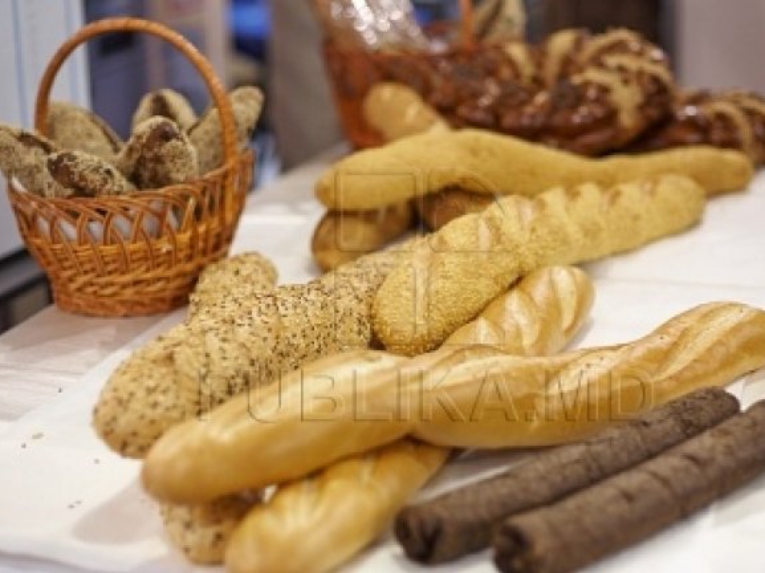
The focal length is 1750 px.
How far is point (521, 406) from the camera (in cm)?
140.8
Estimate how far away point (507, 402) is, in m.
1.399
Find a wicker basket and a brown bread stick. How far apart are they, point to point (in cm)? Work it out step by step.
Wicker basket: at (135, 223), depth ≈ 170.5 cm
Brown bread stick: at (552, 478), depth ≈ 129.8 cm
Offset across the image ≈ 42.7 cm
Depth offset = 170.5 - 129.8 = 40.7 cm
Distance = sqrt(offset across the image^2 + depth offset^2) = sqrt(42.7^2 + 40.7^2) = 59.0 cm
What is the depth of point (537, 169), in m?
2.022
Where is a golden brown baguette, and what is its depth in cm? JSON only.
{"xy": [450, 403], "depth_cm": 137.3}
